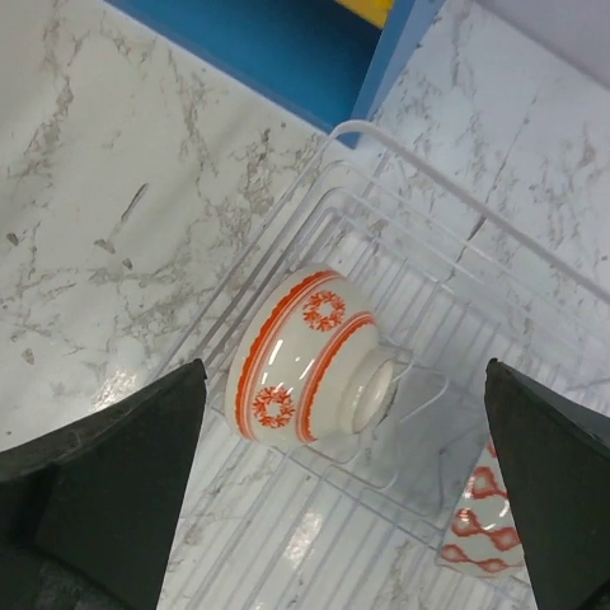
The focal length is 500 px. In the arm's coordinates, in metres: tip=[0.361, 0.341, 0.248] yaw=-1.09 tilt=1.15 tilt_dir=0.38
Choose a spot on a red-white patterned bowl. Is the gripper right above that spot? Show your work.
Red-white patterned bowl: at (310, 374)
Spot straight below the gripper: (299, 404)
Gap right in the picture ≈ 0.005 m
Gap up in the picture ≈ 0.016 m
Picture right, in the arm's axes = (cos(yaw), sin(yaw)) = (cos(-1.09), sin(-1.09)) = (0.462, -0.887)
Picture up, in the arm's axes = (-sin(yaw), cos(yaw)) = (0.887, 0.462)
Move = gap right * picture right + gap up * picture up = 0.005 * (0.462, -0.887) + 0.016 * (0.887, 0.462) = (0.017, 0.003) m
New position = tip + move = (0.361, 0.341) + (0.017, 0.003) = (0.378, 0.344) m
Distance to move = sqrt(0.017^2 + 0.003^2) = 0.017 m
Lined up (within 0.02 m)? 0.017 < 0.02, so yes
